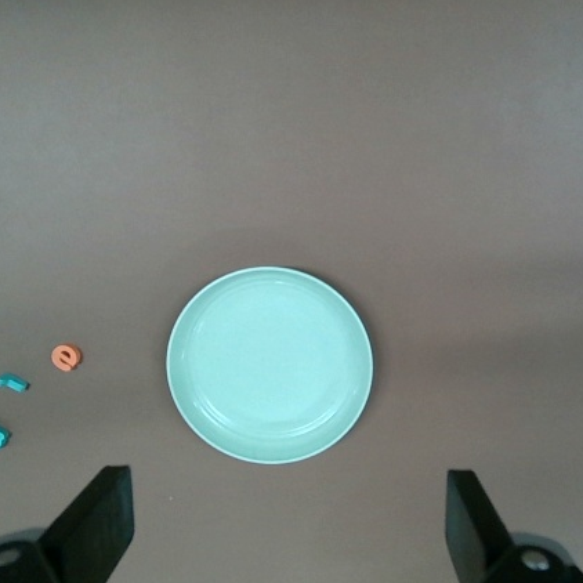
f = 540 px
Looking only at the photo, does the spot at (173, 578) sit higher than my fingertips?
no
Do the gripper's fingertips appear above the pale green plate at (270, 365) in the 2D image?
no
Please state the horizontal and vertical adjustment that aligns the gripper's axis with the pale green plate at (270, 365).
left 4.5 cm, down 6.2 cm
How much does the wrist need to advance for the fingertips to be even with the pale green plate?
approximately 36.7 cm
